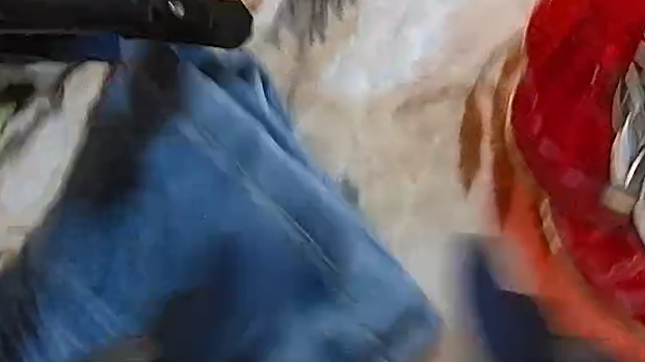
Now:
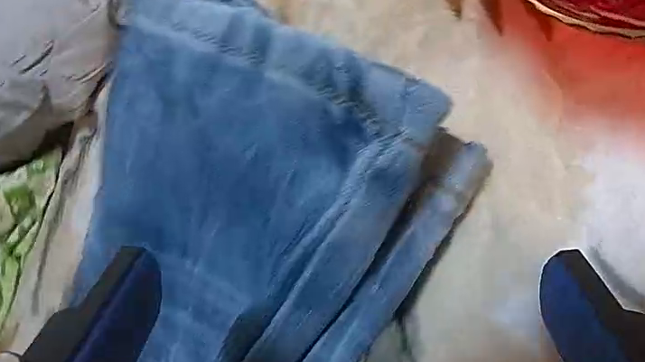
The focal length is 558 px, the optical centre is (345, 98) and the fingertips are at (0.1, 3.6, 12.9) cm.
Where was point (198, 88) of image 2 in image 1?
[175, 169]
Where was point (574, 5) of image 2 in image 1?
[578, 243]
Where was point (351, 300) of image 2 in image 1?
out of view
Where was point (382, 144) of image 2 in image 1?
[345, 320]
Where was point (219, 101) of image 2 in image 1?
[190, 191]
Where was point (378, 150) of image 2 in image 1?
[338, 324]
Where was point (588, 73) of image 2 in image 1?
[569, 307]
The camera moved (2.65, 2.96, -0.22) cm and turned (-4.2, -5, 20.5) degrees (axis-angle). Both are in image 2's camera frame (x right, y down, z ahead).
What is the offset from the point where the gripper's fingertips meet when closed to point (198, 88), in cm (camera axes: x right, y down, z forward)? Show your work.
Match in image 1: (175, 169)
Lens distortion: small
With the camera's turn undone = (175, 169) rotated by (4.2, 5, -20.5) degrees = (255, 172)
Parallax in y = 172 − 88 = 84 px
Pixels from centre = 172 − 98 = 74 px
Depth = (focal length × move down − pixels from centre × move ahead) / parallax = (558 × 2.96 − 74 × (-0.22)) / 84 = (1651.68 − (-16.28)) / 84 = 1667.96 / 84 = 19.9 cm
Right of the camera ≈ -5.4 cm
Down from the camera ≈ -0.4 cm
Offset = (right, down, depth) − fingertips = (-5.4, -0.4, 19.9) − (0.1, 3.6, 12.9) = (-5.5, -4.0, 7.0) cm
Between the fingers? no
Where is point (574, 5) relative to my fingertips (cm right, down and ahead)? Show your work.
Match in image 1: (578, 243)
Lens distortion: too large to triangulate
Estimated depth ≈ 12.0 cm
Right of the camera ≈ 5.3 cm
Down from the camera ≈ -2.1 cm
Offset = (right, down, depth) − fingertips = (5.3, -2.1, 12.0) − (0.1, 3.6, 12.9) = (5.2, -5.7, -0.9) cm
Between the fingers? no
